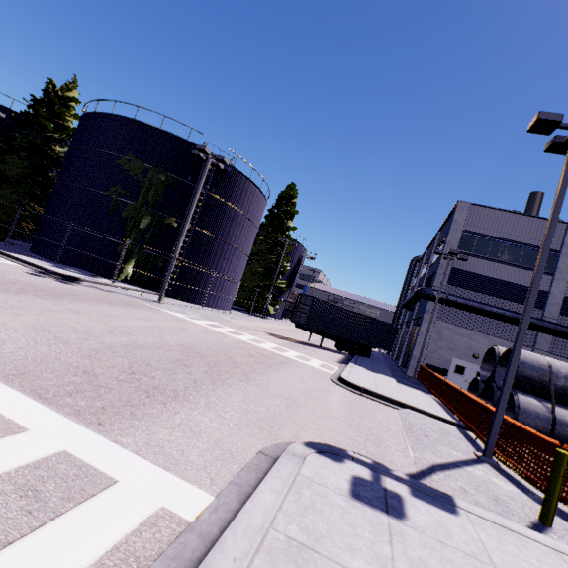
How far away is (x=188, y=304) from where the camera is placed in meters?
25.7

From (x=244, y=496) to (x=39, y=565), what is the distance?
2.02 metres

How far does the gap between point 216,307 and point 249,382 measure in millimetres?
21272

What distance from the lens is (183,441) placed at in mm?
4764

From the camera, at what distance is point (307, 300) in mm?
24509

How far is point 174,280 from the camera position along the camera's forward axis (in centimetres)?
2559

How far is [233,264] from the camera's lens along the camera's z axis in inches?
1193

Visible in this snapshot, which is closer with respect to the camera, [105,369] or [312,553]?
[312,553]

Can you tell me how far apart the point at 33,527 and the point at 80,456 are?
110 cm

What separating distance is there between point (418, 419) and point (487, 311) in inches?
645

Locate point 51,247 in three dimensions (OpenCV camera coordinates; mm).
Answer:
(-17675, -2722, 24888)

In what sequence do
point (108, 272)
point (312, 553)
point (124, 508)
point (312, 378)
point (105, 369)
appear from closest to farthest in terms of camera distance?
point (312, 553), point (124, 508), point (105, 369), point (312, 378), point (108, 272)

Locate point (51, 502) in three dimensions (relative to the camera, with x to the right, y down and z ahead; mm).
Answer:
(-2152, 2032, 2989)

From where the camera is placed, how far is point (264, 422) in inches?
256

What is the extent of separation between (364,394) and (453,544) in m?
8.73

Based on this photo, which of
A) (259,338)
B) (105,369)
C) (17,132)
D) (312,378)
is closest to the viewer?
(105,369)

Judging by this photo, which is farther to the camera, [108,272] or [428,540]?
[108,272]

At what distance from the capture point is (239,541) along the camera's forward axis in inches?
110

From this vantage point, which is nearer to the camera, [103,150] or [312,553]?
[312,553]

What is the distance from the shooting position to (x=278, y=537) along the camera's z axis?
9.89 feet

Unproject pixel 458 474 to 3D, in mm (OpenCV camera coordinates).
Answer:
(3788, 4131, 6655)

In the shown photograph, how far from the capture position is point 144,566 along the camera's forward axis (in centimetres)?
262

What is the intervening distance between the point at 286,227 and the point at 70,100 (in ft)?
83.3
